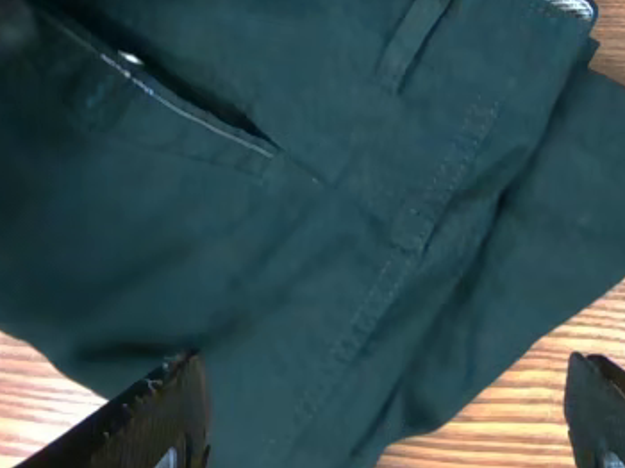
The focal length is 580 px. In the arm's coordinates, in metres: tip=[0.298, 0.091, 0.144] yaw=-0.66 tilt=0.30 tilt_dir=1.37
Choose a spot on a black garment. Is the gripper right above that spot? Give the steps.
Black garment: at (327, 200)
Going straight down, the gripper lands at: (450, 198)
Offset right in the picture ≈ -0.053 m
Offset up in the picture ≈ -0.004 m
Picture right, in the arm's axes = (cos(yaw), sin(yaw)) = (cos(-0.66), sin(-0.66)) = (0.790, -0.613)
Picture up, in the arm's axes = (-sin(yaw), cos(yaw)) = (0.613, 0.790)
Move = offset right · picture right + offset up · picture up = -0.053 · (0.790, -0.613) + (-0.004) · (0.613, 0.790) = (-0.044, 0.029) m
Goal = tip + move = (0.298, 0.091) + (-0.044, 0.029) = (0.254, 0.120) m
Distance to move = √((-0.044)² + 0.029²) = 0.053 m
Lined up (within 0.02 m)? 0.053 ≥ 0.02, so no
